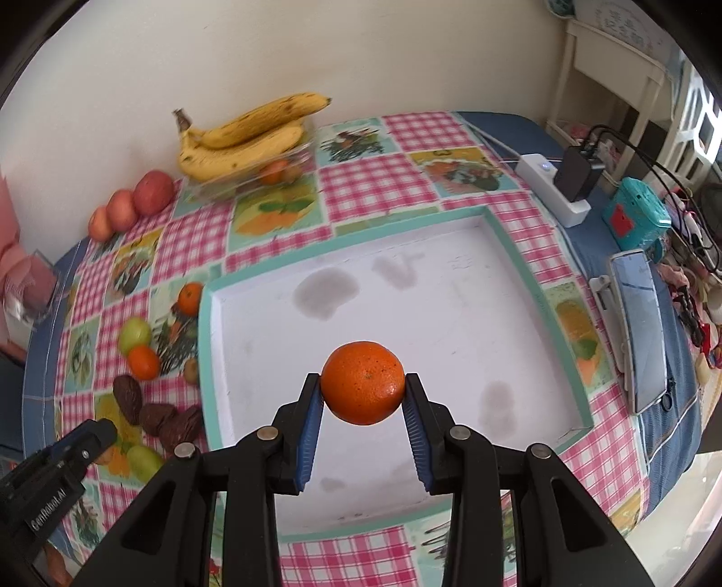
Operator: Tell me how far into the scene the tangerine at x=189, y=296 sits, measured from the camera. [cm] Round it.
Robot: 24 centimetres.
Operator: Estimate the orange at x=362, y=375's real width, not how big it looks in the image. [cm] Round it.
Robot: 3 centimetres.
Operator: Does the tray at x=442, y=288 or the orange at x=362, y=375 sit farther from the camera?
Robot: The tray.
